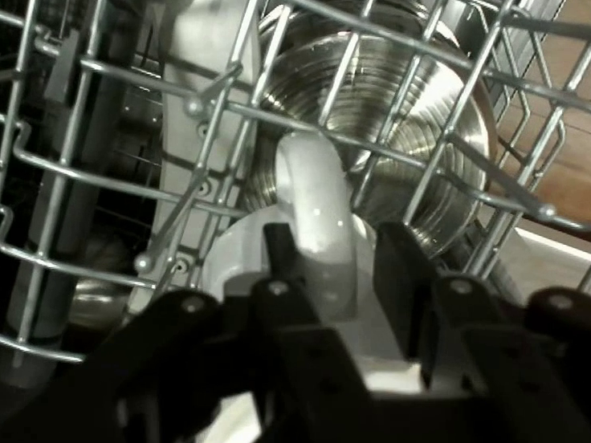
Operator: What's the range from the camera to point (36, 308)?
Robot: Maybe 0.237 m.
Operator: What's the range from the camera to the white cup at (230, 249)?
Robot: Maybe 0.212 m.
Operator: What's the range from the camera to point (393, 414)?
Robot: Maybe 0.095 m.
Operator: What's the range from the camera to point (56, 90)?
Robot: Maybe 0.194 m.
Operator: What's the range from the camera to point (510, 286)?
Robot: Maybe 0.530 m.
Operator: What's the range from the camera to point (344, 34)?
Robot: Maybe 0.396 m.
